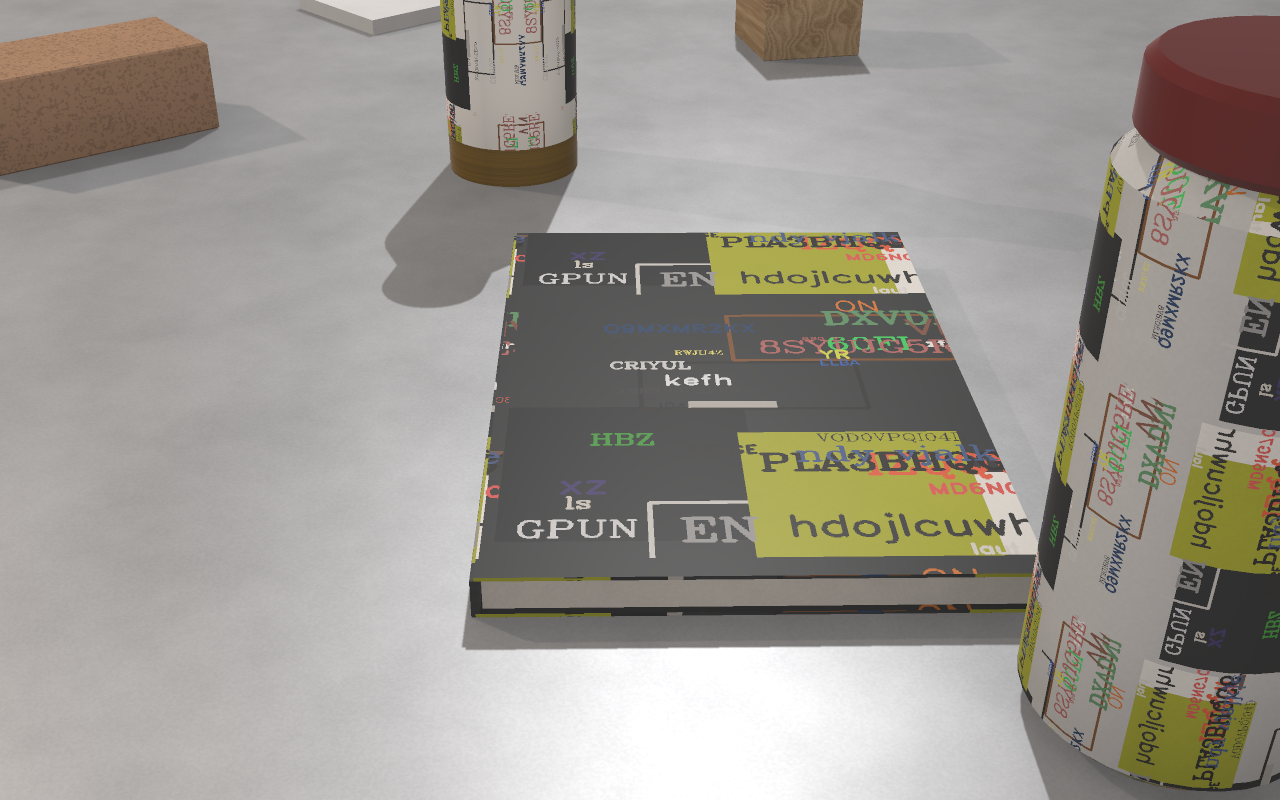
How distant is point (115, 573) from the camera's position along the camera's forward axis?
13.28 inches

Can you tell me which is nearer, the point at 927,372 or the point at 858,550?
the point at 858,550

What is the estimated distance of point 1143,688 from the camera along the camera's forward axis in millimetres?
264

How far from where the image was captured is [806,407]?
15.15 inches

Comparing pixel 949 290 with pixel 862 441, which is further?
pixel 949 290

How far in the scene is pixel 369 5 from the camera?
753 millimetres

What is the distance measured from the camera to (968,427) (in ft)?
1.235

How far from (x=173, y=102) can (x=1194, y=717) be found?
479 mm

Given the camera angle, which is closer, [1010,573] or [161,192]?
[1010,573]

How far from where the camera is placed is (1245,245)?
21.9cm

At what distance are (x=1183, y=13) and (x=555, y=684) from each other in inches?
25.02

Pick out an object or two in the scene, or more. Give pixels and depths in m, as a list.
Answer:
- book (736,436): 0.372 m

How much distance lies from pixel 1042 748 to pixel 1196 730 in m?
0.034

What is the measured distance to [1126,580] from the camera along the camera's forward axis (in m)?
0.257

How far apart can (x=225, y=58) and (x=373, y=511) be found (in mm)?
411

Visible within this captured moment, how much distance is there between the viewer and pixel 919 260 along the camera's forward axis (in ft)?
1.625

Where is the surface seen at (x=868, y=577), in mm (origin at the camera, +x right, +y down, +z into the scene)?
(52, 40, 321)

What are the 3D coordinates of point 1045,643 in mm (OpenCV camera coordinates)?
(81, 49, 282)
